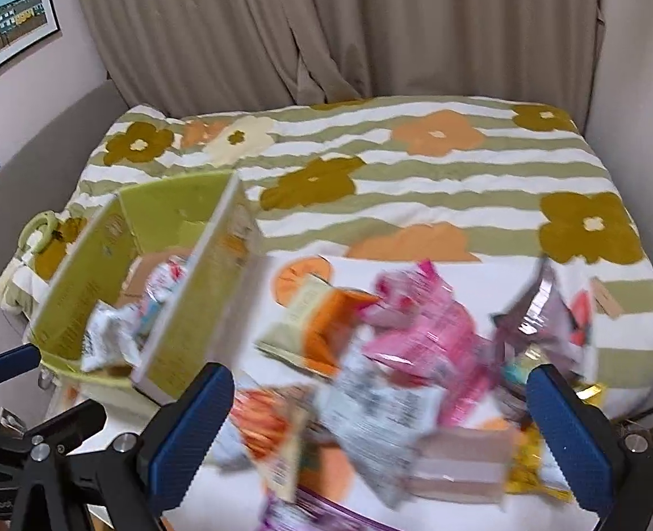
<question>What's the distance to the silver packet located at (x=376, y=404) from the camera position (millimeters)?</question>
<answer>It's 271mm away.</answer>
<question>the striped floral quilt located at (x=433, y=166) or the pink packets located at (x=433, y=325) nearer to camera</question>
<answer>The pink packets is nearer.</answer>
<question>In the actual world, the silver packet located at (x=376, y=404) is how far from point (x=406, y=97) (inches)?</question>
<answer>About 46.2in, straight-line.</answer>
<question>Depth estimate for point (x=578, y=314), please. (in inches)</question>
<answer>Roughly 12.6in.</answer>
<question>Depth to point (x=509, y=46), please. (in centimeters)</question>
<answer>Its depth is about 104.4cm.</answer>
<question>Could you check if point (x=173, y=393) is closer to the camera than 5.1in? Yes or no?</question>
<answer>no</answer>
